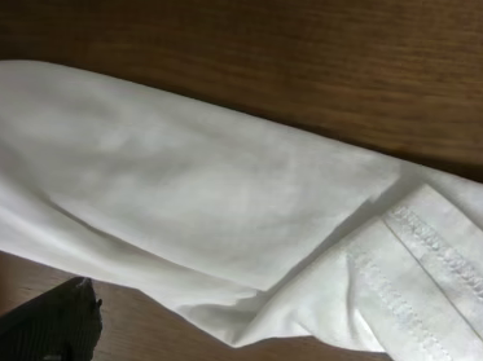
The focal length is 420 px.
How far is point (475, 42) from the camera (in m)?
0.178
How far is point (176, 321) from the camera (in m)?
0.211
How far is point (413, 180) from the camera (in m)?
0.179
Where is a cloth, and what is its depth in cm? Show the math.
Pixel: (290, 234)
Edges: (201, 327), (261, 121)
Span in the image = √((261 − 201)² + (327 − 121)²) = 215 px
Real span ≈ 10.5 cm
Depth = focal length × real span / span in the image = 420 × 10.5 / 215 = 20.5 cm
